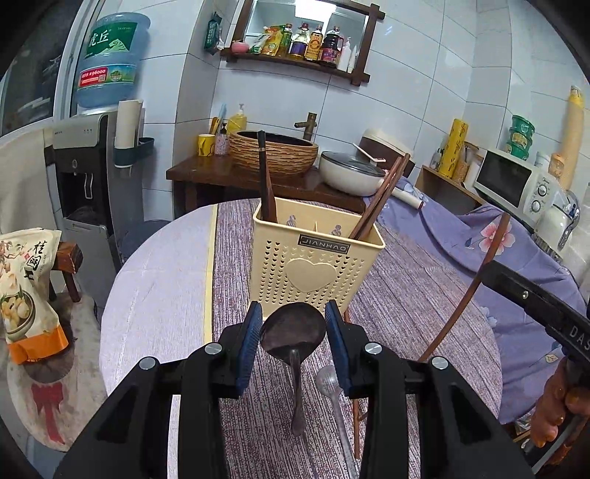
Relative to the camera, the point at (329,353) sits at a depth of 278 mm.
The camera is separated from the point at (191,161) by 880 mm.
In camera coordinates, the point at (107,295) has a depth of 796 mm.
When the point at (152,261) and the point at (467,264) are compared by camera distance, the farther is the point at (467,264).
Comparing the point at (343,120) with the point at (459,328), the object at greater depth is the point at (343,120).
